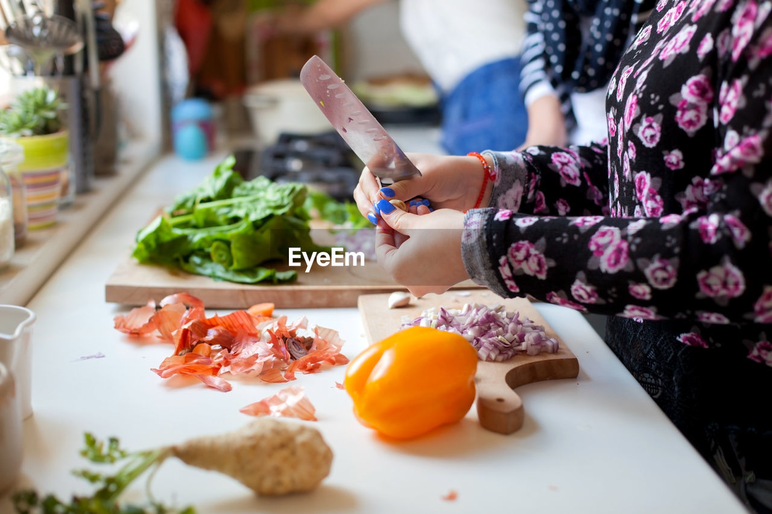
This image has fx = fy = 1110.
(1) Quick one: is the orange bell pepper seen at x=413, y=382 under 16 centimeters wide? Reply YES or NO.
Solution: YES
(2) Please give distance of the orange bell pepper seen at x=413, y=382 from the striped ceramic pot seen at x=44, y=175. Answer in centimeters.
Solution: 64.7
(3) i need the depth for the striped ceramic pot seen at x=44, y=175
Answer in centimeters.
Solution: 135.8
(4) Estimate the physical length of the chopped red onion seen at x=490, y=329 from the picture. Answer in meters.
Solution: 0.150
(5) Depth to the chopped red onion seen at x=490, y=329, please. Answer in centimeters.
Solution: 106.7
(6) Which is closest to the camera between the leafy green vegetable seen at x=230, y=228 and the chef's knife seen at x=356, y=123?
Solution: chef's knife
